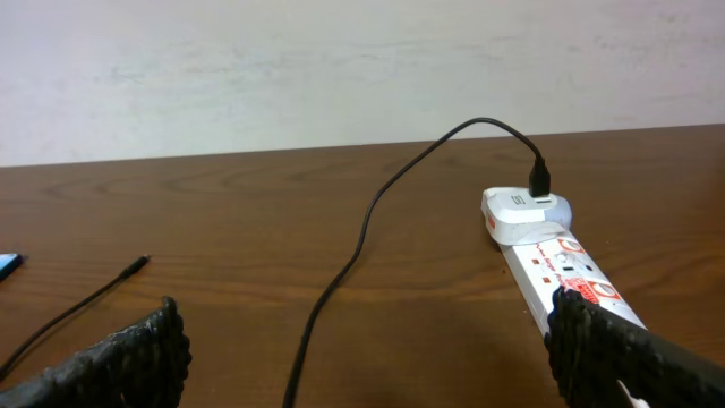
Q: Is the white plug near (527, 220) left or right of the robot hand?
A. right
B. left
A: A
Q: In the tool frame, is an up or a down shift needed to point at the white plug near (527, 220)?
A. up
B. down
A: B
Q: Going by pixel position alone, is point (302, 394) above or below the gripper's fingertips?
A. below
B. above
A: A
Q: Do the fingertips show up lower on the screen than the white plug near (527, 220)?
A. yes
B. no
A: A
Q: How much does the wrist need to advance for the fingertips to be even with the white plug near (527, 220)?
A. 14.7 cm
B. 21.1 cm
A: B
